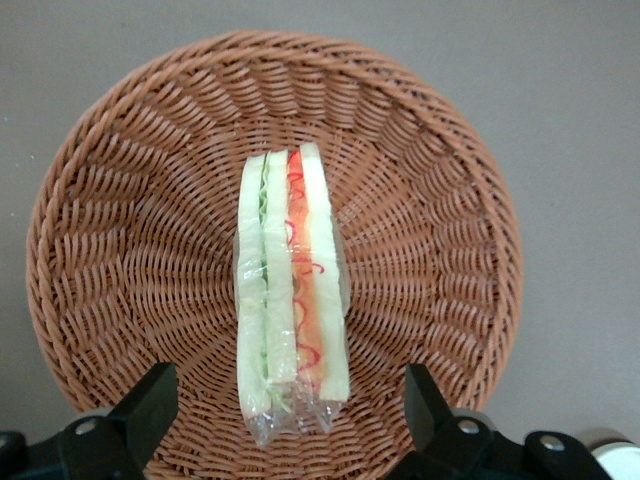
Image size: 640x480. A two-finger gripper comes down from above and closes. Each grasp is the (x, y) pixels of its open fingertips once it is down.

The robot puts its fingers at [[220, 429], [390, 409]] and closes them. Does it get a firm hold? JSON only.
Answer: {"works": false, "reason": "off_balance"}

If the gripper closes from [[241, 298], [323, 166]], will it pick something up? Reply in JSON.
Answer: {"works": false, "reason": "finger_hits_object"}

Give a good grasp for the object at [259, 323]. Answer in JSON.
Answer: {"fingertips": [[212, 284], [362, 262]]}

